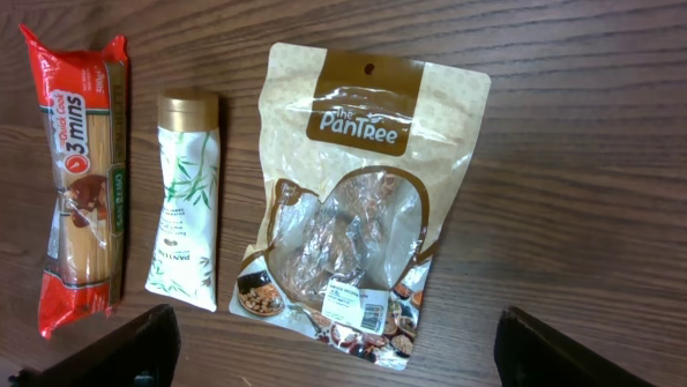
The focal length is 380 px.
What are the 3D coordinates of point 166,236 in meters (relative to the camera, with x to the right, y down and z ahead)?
(-0.155, 0.038, 0.325)

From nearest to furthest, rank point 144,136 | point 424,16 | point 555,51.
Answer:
point 555,51 < point 424,16 < point 144,136

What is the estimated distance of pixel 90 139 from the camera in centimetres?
33.8

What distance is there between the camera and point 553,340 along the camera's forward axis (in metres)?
0.075

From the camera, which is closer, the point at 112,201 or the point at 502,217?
the point at 502,217

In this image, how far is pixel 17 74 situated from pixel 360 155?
1.411ft

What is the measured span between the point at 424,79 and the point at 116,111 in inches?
11.31

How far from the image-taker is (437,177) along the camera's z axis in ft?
0.848

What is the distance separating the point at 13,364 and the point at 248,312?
0.524m

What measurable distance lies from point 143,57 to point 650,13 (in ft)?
1.261

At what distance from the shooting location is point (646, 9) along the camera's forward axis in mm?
210

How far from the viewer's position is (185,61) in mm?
328

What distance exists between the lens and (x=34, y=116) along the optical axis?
0.419m

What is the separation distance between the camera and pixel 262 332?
1.192 ft

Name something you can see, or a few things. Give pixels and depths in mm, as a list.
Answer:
- small white label [359, 300]: 283 mm

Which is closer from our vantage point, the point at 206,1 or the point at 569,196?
the point at 569,196

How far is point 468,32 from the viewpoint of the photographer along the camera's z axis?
9.59 inches

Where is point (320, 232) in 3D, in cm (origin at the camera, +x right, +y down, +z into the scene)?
(-1.8, 3.0, 29.0)
